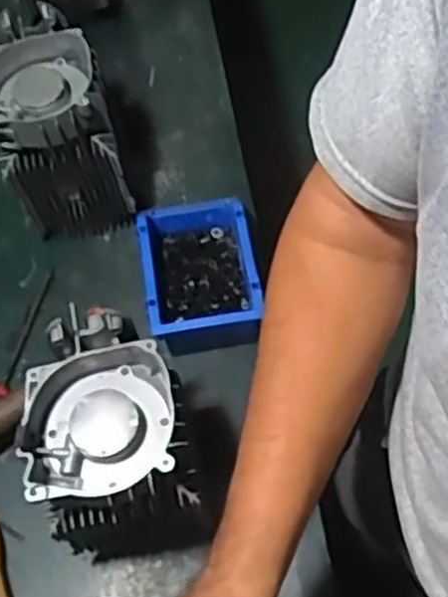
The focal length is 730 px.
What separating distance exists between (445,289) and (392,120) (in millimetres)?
89

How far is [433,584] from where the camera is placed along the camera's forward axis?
1.301 feet

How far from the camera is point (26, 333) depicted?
0.800 meters

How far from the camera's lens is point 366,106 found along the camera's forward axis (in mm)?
333

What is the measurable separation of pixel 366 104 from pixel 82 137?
0.457m

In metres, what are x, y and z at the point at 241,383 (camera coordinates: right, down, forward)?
(0.019, 0.089, 0.777)

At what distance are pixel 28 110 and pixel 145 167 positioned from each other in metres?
0.218

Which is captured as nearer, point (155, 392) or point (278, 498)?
point (278, 498)

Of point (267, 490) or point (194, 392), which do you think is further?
point (194, 392)

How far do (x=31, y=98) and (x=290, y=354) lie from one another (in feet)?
1.598

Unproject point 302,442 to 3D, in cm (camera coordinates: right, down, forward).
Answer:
(4.5, 8.3, 42.6)

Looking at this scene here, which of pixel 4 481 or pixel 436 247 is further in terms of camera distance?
pixel 4 481

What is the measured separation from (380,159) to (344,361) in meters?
0.135

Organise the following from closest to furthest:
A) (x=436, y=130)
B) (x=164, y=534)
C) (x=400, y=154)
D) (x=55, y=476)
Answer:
(x=436, y=130) < (x=400, y=154) < (x=55, y=476) < (x=164, y=534)

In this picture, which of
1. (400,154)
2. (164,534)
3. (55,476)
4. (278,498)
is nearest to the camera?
(400,154)

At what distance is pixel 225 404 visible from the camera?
767 mm

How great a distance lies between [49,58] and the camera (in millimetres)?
763

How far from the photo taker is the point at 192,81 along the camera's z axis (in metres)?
0.994

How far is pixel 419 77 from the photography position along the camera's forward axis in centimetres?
28.8

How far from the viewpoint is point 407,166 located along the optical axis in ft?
1.098

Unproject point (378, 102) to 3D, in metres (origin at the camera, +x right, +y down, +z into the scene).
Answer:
(0.069, -0.088, 0.323)

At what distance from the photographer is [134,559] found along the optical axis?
0.703 m
